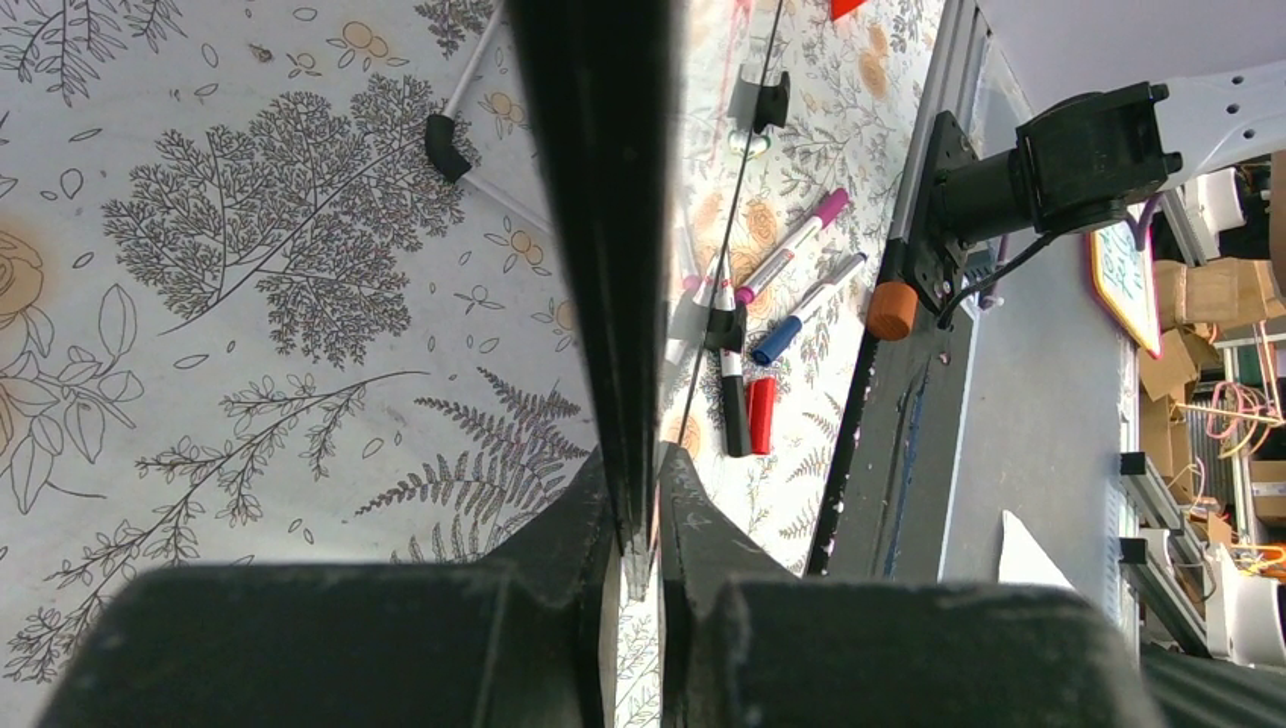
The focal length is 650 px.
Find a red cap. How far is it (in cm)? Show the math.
Position in the image: (762, 393)
Edges: (762, 379), (762, 454)
Span in the image = 454 - 379 = 75 px
True span ≈ 3.9 cm
Distance = focal length * true span / span in the image = 650 * 3.9 / 75 = 33.8 cm
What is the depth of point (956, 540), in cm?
47.5
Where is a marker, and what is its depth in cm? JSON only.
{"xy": [828, 211], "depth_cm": 42.0}
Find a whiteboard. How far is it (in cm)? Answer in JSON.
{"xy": [1118, 264], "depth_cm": 85.5}
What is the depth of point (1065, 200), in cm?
44.5
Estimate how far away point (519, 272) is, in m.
0.271
